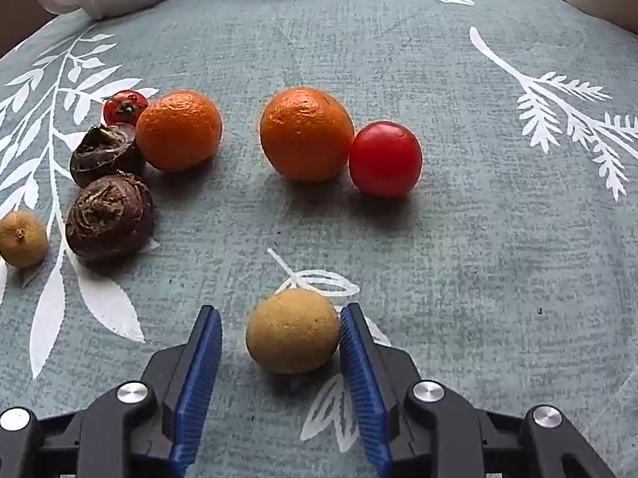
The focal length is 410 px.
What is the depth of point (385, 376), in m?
0.08
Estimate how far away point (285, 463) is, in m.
0.10
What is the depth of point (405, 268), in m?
0.14
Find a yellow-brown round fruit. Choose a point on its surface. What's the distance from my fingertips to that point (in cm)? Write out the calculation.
Where the fingertips would meet: at (284, 324), depth ~ 12.9 cm
Yellow-brown round fruit: at (292, 329), depth ~ 10.9 cm
Forward = object depth - fingertip depth = 10.9 - 12.9 = -2.0 cm
Right of the fingertips ~ 0.2 cm
Down from the fingertips ~ -0.4 cm
Distance = sqrt(forward**2 + right**2 + down**2) = sqrt((-2.0)**2 + 0.2**2 + (-0.4)**2) = 2.0 cm
